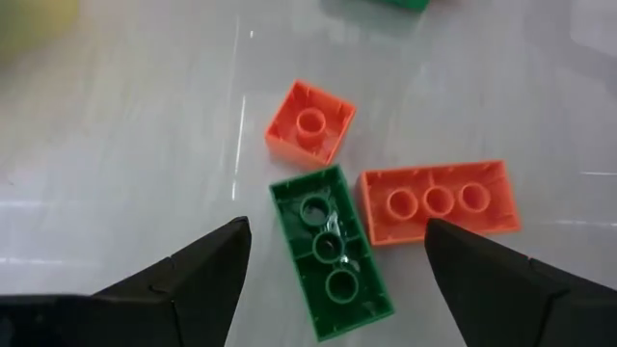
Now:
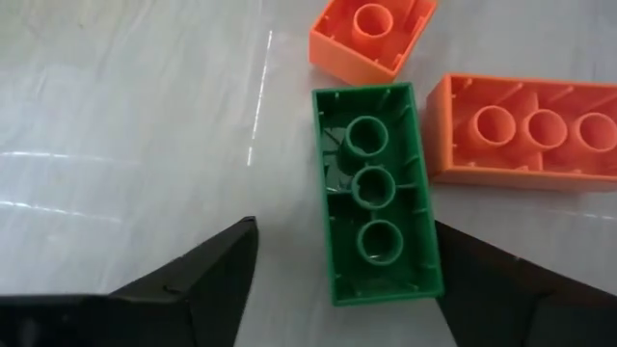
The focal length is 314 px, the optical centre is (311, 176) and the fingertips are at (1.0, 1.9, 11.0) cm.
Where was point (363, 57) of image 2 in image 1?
[305, 152]
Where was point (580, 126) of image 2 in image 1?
[463, 195]
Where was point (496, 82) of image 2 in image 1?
[398, 172]
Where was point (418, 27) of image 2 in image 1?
[344, 124]
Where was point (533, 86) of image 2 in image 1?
[426, 170]
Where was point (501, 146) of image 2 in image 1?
[409, 219]
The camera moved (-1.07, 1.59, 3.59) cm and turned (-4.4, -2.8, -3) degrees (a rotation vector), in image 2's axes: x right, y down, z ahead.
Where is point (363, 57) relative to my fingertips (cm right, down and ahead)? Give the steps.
Same point in image 1: (305, 152)
Lens distortion: small
Corrected for the turn = (305, 152) rotated by (4.4, 2.8, 3) degrees = (322, 128)
Disparity in y = 128 - 57 = 71 px
Pixels from centre = 128 - 176 = -48 px
Depth = (focal length · move down - pixels from centre · move ahead) / disparity = (314 · 1.59 - (-48) · 3.59) / 71 = (499.26 - (-172.32)) / 71 = 671.58 / 71 = 9.5 cm
Right of the camera = (x - centre x) · depth / focal length = (363 - 311) · 9.5 / 314 = 1.6 cm
Down from the camera = (y - centre y) · depth / focal length = (57 - 176) · 9.5 / 314 = -3.6 cm
From the fingertips = (right, down, depth) - fingertips = (1.6, -3.6, 9.5) - (1.0, 1.9, 11.0) = (0.6, -5.5, -1.5) cm
If I closed now, would that point be between the fingertips? no
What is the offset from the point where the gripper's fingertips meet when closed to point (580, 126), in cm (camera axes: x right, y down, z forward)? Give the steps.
Same point in image 1: (463, 195)
Lens distortion: small
Corrected for the turn = (463, 195) rotated by (4.4, 2.8, 3) degrees = (481, 180)
Disparity in x = 481 - 580 = -99 px
Pixels from centre = 481 - 311 = 170 px
Depth = (focal length · move right - pixels from centre · move ahead) / disparity = (314 · (-1.07) - 170 · 3.59) / (-99) = (-335.98 - 610.3) / (-99) = -946.28 / (-99) = 9.6 cm
Right of the camera = (x - centre x) · depth / focal length = (580 - 311) · 9.6 / 314 = 8.2 cm
Down from the camera = (y - centre y) · depth / focal length = (126 - 176) · 9.6 / 314 = -1.5 cm
From the fingertips = (right, down, depth) - fingertips = (8.2, -1.5, 9.6) - (1.0, 1.9, 11.0) = (7.2, -3.4, -1.4) cm
If I closed now, would that point be between the fingertips? no
